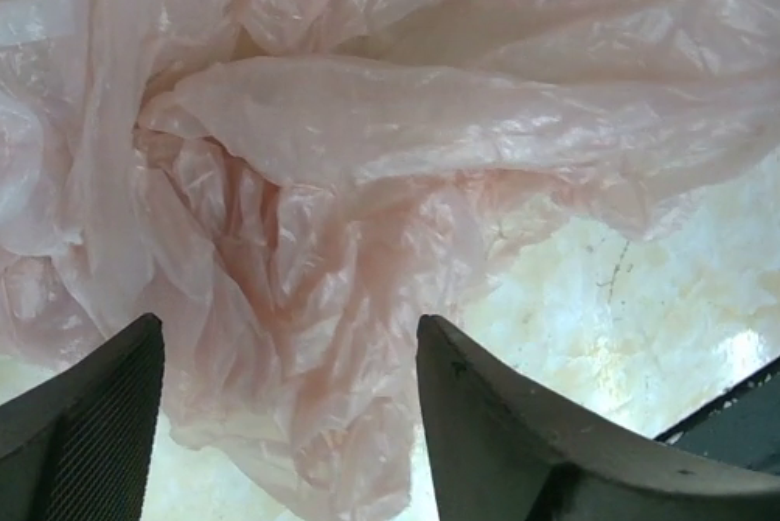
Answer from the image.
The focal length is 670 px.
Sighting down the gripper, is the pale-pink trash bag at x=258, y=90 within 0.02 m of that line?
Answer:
nope
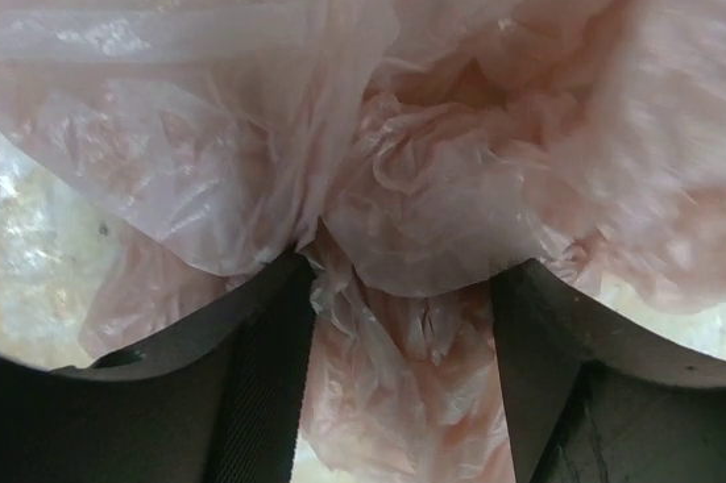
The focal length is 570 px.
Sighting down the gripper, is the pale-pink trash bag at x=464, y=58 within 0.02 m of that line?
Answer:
nope
